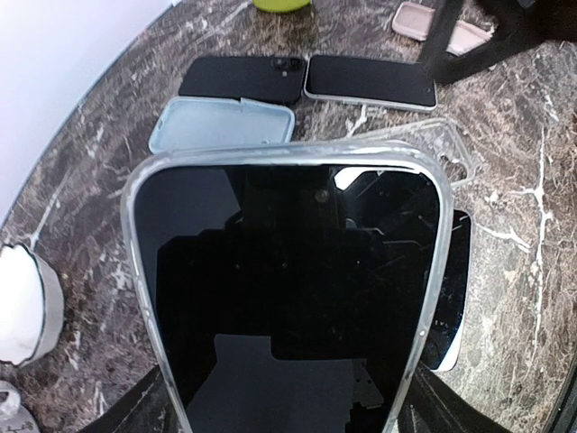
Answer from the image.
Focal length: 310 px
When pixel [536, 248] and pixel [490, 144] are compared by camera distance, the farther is pixel [490, 144].
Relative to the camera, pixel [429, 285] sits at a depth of 6.7 cm.
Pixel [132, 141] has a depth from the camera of 33.0 cm.
